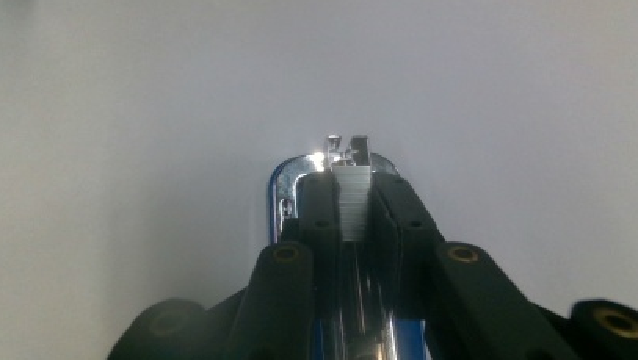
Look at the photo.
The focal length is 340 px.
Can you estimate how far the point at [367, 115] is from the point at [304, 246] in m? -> Around 0.11 m
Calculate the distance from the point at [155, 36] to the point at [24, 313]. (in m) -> Around 0.13 m
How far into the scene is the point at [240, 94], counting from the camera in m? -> Around 0.17 m
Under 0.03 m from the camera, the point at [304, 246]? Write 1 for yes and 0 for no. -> 0
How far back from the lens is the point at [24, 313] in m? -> Around 0.13 m
